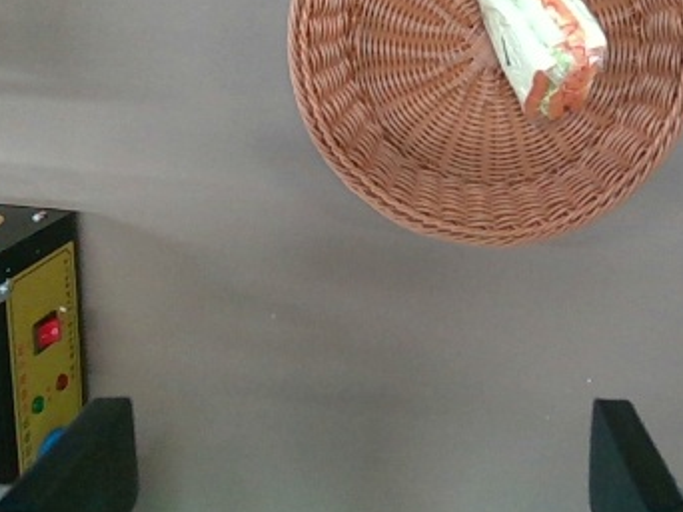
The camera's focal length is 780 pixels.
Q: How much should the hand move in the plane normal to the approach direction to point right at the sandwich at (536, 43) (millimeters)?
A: Move 82 millimeters to the right and 72 millimeters up.
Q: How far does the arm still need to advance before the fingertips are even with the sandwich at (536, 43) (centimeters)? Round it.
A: 34 centimeters ahead.
